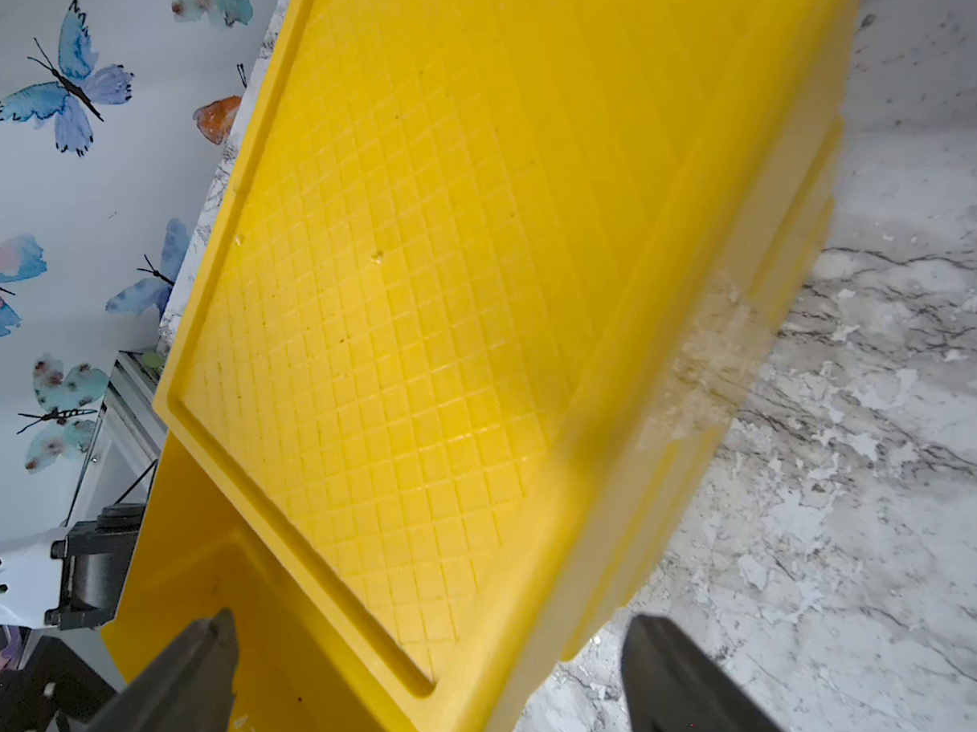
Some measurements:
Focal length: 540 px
tool tip to the pulled-out yellow plastic drawer at column 525, row 217 - 4 in.
